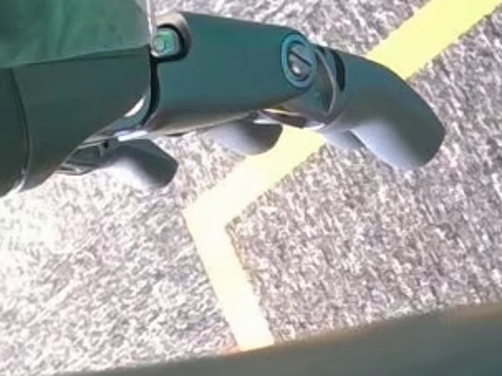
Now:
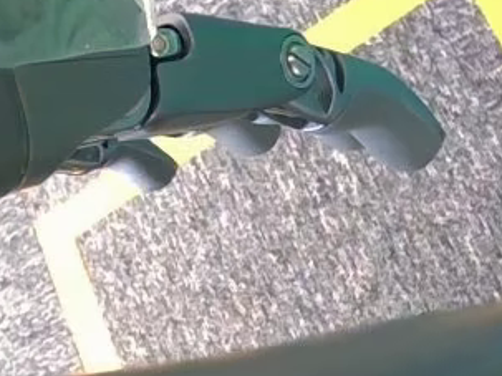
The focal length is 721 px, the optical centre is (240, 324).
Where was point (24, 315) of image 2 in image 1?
[179, 307]
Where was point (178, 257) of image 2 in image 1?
[334, 239]
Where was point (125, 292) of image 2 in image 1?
[280, 279]
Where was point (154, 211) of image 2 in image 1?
[306, 190]
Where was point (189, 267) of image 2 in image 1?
[348, 249]
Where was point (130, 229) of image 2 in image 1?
[281, 211]
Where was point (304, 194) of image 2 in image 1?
[472, 159]
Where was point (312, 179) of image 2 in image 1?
[481, 142]
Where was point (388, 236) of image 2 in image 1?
out of view
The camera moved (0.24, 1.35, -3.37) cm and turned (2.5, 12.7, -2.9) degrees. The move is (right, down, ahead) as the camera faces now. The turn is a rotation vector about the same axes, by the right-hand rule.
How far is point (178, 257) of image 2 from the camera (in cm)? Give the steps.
In image 1: (334, 239)
Lens distortion: small
With the camera's turn undone = (334, 239) rotated by (-2.5, -12.7, 2.9) degrees = (177, 272)
Disparity in y = 272 - 257 = 15 px
Pixels from centre = 272 - 324 = -52 px
Depth = (focal length × move down - pixels from centre × move ahead) / disparity = (721 × 1.35 - (-52) × (-3.37)) / 15 = (973.35 - 175.24) / 15 = 798.11 / 15 = 53.2 cm
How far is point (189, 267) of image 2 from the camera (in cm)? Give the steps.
In image 1: (348, 249)
Lens distortion: small
With the camera's turn undone = (348, 249) rotated by (-2.5, -12.7, 2.9) degrees = (190, 283)
Disparity in y = 283 - 267 = 16 px
Pixels from centre = 283 - 324 = -41 px
Depth = (focal length × move down - pixels from centre × move ahead) / disparity = (721 × 1.35 - (-41) × (-3.37)) / 16 = (973.35 - 138.17) / 16 = 835.18 / 16 = 52.2 cm
